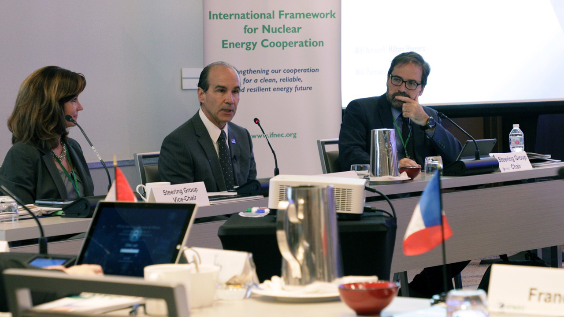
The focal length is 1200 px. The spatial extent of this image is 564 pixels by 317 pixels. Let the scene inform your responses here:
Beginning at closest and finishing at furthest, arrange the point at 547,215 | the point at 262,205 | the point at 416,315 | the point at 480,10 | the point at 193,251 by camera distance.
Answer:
the point at 416,315 < the point at 193,251 < the point at 262,205 < the point at 547,215 < the point at 480,10

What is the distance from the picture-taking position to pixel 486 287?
169 inches

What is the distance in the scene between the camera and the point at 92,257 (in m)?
2.29

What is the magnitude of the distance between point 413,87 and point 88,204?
3162 mm

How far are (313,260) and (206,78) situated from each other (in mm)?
4296

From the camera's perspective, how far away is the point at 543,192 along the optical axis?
6.24 meters

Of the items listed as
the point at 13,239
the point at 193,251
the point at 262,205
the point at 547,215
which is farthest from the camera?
the point at 547,215

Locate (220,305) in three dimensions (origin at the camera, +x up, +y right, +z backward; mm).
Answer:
(-266, -111, -2178)

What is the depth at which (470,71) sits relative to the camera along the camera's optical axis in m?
9.59

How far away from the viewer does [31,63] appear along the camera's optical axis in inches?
313

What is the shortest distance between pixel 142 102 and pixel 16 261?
6.70 metres

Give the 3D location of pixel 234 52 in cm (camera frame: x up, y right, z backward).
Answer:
(75, -33, -850)

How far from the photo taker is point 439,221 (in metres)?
2.06

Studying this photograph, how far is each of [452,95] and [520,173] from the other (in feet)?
11.3

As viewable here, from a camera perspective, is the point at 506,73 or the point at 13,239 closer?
the point at 13,239

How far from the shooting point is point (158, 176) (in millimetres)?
6039

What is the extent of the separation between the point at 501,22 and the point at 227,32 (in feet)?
8.17

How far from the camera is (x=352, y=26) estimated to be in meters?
9.19

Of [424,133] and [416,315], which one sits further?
[424,133]

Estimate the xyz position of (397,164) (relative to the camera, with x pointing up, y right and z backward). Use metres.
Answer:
(-0.03, 0.55, -5.76)

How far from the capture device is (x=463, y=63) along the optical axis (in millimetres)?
9555

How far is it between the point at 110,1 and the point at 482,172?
3621 mm

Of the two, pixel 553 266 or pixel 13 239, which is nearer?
pixel 13 239
